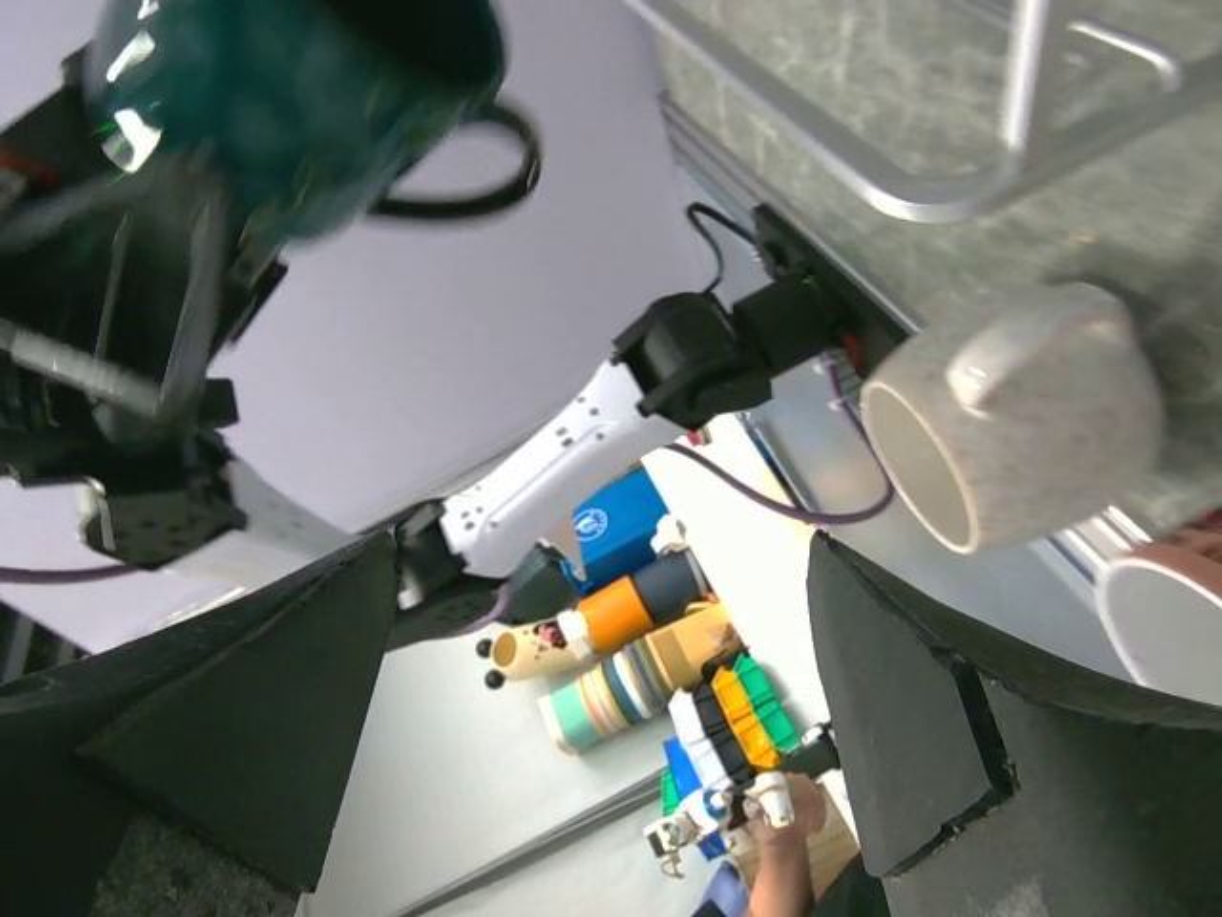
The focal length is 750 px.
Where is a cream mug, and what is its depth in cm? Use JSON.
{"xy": [1012, 419], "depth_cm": 25.2}
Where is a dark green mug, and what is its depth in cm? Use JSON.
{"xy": [312, 100], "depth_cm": 19.4}
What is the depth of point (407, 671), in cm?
312.3
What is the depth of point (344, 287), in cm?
71.3
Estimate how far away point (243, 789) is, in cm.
8.9
